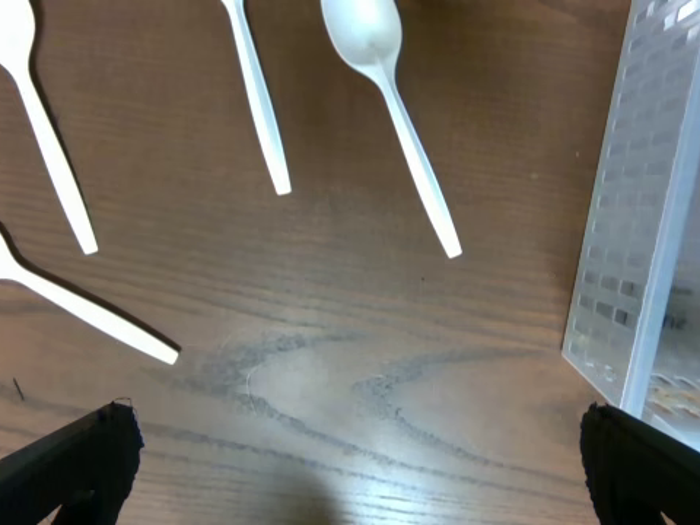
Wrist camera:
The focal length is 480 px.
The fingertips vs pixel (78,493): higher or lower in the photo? The fingertips are higher in the photo.
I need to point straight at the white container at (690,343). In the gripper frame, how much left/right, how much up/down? Move the gripper 7.7 in right and 3.5 in down.
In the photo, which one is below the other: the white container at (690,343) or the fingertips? In the photo, the fingertips are below the white container at (690,343).
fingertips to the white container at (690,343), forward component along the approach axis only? Around 6.1 in forward.
